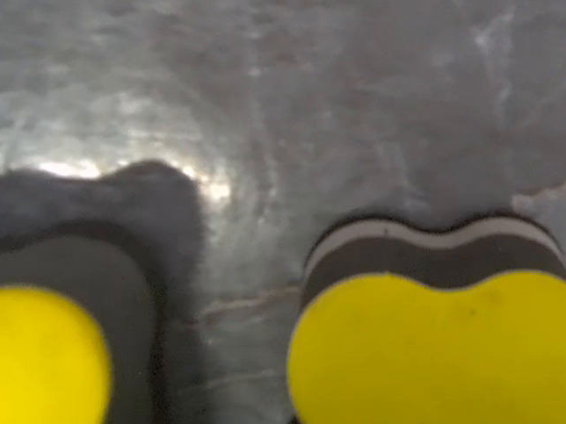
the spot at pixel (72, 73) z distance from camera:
89 mm
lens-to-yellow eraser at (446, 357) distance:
75 mm
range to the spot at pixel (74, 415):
82 mm
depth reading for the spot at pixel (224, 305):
100 mm
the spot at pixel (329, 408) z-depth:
80 mm
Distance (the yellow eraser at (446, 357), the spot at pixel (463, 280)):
9 mm
